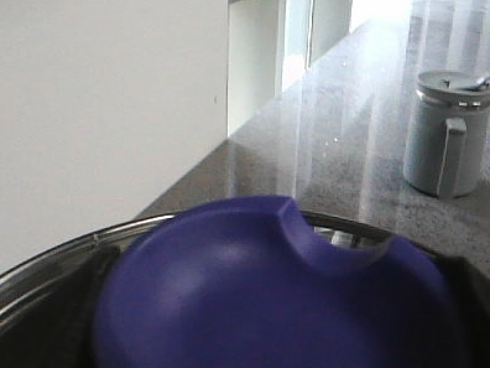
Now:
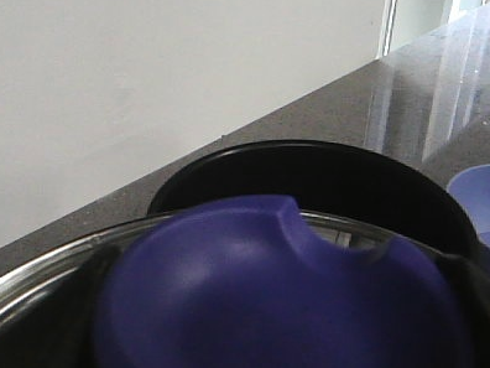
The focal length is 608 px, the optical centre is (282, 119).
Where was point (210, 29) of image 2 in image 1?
[0, 158]
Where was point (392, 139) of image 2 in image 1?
hidden
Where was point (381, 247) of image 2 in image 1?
on the gripper
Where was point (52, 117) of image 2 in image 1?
out of view
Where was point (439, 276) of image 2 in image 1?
on the gripper
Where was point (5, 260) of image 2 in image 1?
out of view
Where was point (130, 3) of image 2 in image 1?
out of view
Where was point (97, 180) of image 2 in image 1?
out of view
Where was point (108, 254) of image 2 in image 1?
on the gripper
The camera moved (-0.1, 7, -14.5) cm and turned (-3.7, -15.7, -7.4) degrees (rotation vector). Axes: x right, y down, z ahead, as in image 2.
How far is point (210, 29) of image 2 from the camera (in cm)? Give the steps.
Match in image 1: (0, 158)
Lens distortion: small
Without the rotation = (0, 158) rotated by (3.7, 15.7, 7.4) degrees = (183, 94)
Parallax in y = 94 − 29 = 65 px
Pixels from centre = 94 − 119 = -25 px
Depth = (focal length × move down − pixels from centre × move ahead) / parallax = (608 × 7 − (-25) × (-14.5)) / 65 = (4256 − 362.5) / 65 = 3893.5 / 65 = 59.9 cm
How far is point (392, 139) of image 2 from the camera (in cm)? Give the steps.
Match in image 1: hidden, so can't triangulate
Estimated depth ≈ 70.0 cm
